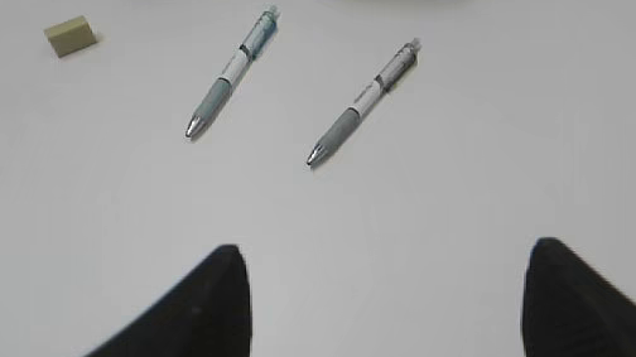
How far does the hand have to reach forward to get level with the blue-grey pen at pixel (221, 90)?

13.2 inches

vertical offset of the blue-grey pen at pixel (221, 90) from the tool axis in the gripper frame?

2.6 inches down

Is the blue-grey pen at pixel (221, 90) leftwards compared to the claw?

yes

